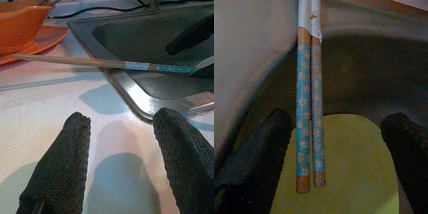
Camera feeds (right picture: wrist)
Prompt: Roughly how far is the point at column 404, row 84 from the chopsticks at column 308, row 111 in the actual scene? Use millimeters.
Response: I'd say 211 millimeters.

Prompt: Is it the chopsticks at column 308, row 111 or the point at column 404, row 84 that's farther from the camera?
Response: That would be the point at column 404, row 84.

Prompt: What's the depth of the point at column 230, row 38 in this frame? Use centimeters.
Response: 8.9 centimeters, roughly.

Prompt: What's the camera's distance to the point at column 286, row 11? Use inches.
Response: I'd estimate 4.3 inches.

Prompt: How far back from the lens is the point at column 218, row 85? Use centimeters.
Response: Looks like 7.9 centimeters.

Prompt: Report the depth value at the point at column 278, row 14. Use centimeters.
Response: Its depth is about 10.6 centimeters.

